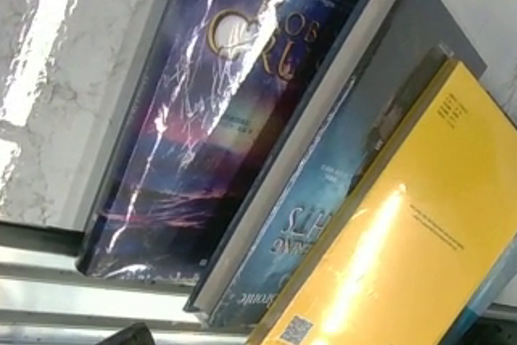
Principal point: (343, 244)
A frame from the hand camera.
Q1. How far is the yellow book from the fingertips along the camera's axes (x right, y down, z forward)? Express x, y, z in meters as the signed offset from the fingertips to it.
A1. (0.034, -0.004, 0.267)

